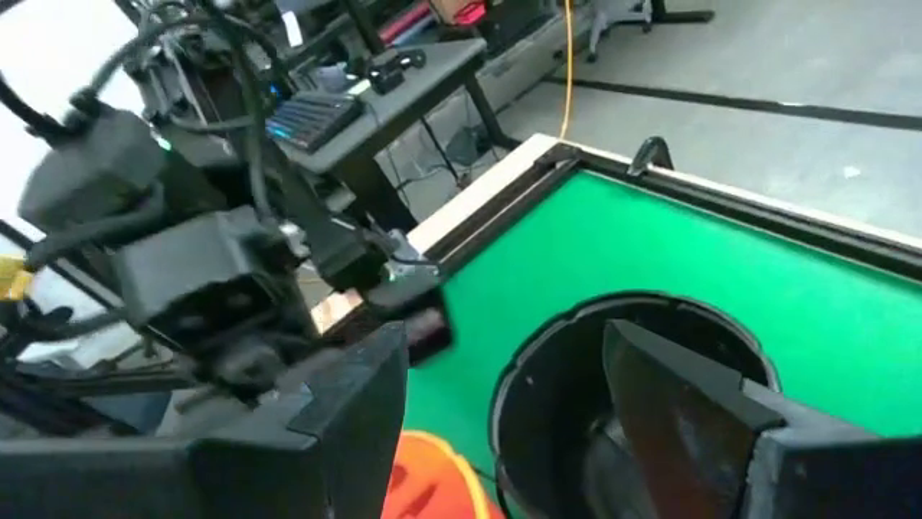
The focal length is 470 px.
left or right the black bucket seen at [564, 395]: right
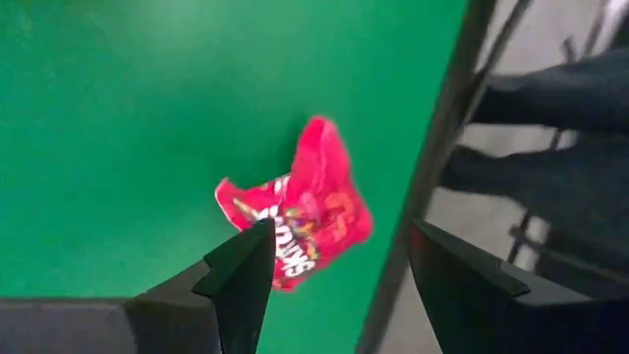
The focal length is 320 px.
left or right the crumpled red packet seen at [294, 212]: left
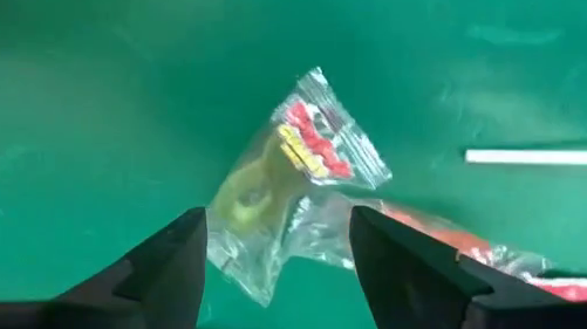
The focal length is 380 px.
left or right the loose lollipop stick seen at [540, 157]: right
